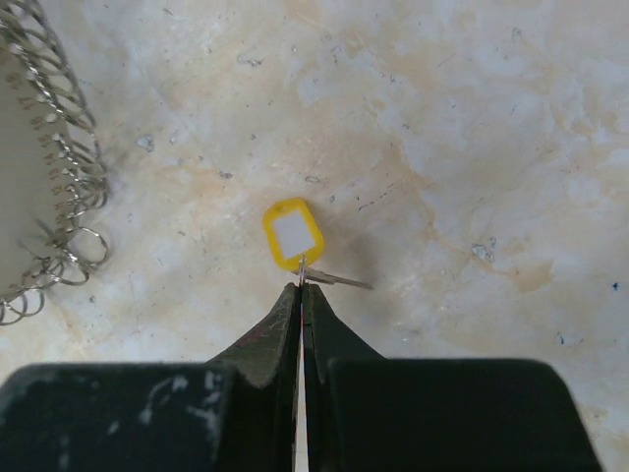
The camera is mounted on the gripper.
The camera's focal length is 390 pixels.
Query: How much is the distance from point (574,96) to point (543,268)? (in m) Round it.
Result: 0.08
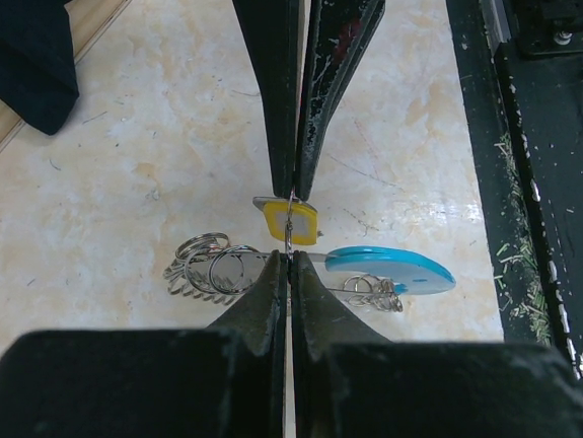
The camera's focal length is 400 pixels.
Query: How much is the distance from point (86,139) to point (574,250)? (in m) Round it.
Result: 0.41
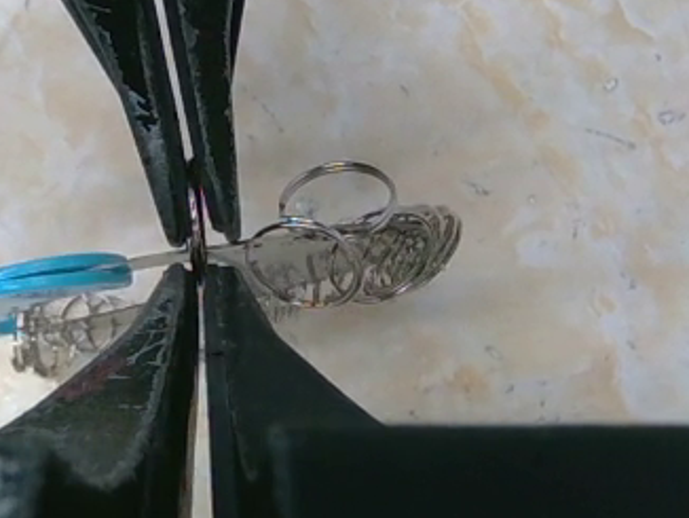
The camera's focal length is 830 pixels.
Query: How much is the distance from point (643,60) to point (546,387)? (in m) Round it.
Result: 0.13
